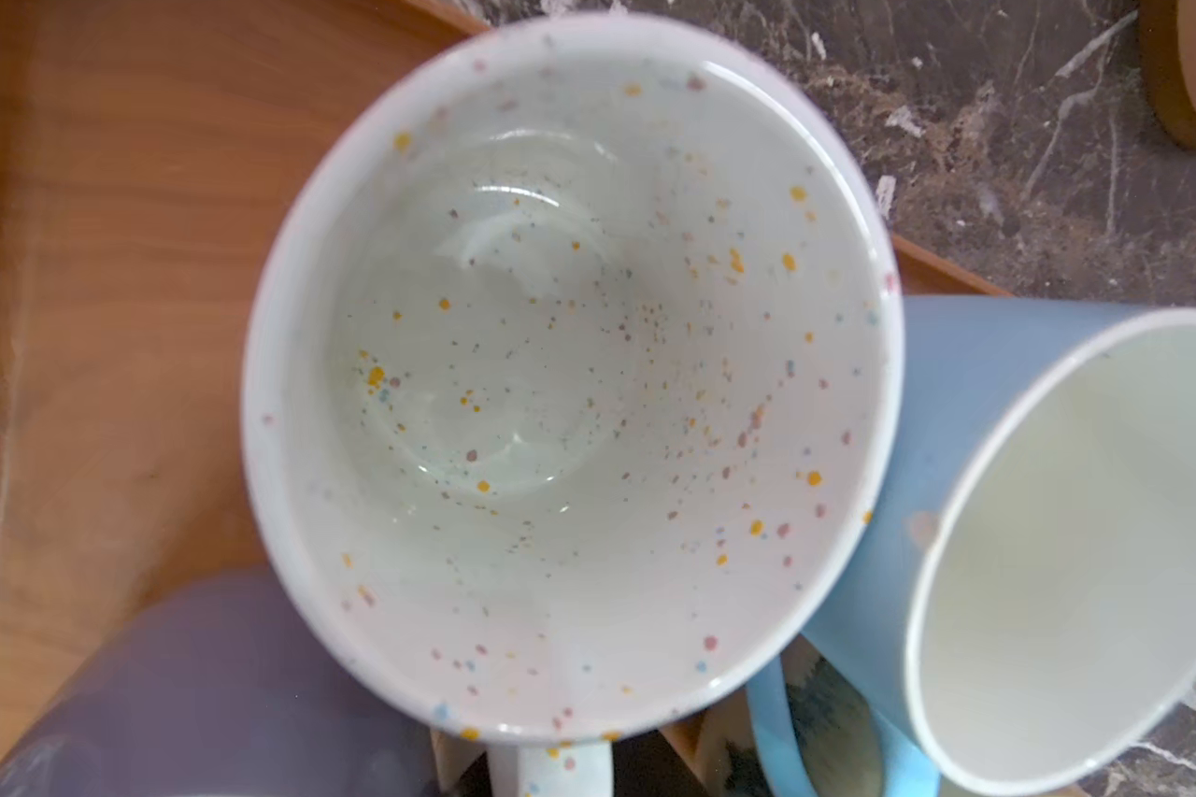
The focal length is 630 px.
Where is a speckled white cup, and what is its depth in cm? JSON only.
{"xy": [575, 368], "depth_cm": 15.0}
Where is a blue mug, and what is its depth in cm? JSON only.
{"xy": [1042, 590], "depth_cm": 14.1}
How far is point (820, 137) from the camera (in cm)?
7.6
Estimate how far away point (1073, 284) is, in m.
0.23
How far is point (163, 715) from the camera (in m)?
0.11
